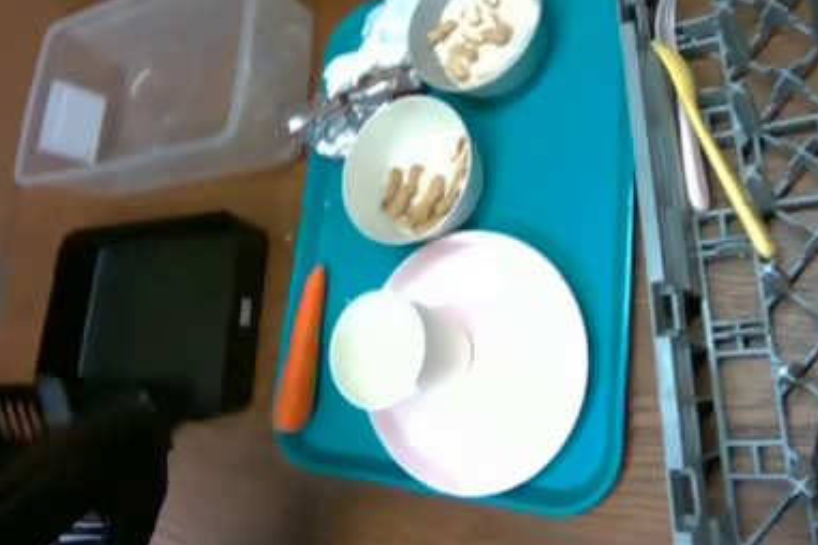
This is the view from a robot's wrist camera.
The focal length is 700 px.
Q1. would 0.8 meters of forward travel leave the gripper short of the fork
Return a boolean.
A1. False

Q2. In the left-right direction, how far is the cup at x=398, y=344 from the fingers? Answer in m.
A2. 0.062 left

Q3. Looking at the image, is the fork situated on the gripper's left or right?
A3. right

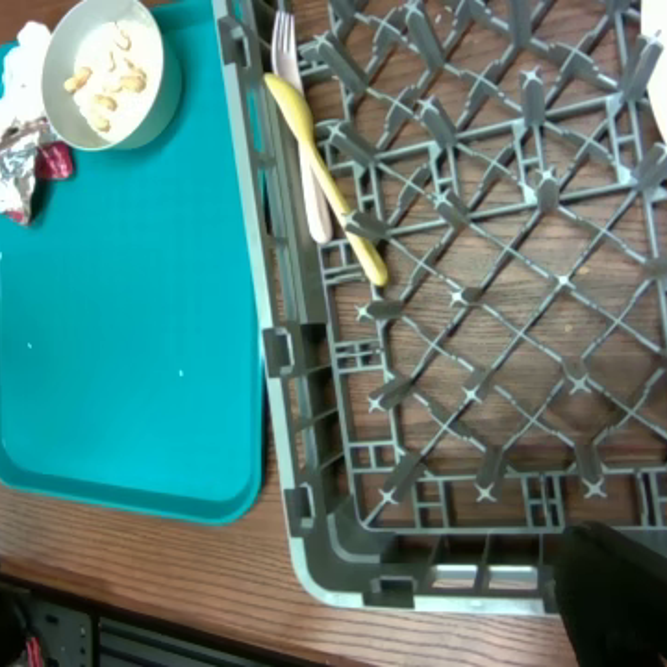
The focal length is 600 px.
Q4. would 0.3 meters of forward travel leave the gripper short of the teal plastic tray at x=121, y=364
Return a boolean.
A4. True

Q5. In the left-right direction, how far is the teal plastic tray from the fingers? Answer in m.
A5. 0.135 left

Q6. Looking at the image, is the square grey plastic lattice rack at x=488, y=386 situated on the gripper's left or right?
A6. right

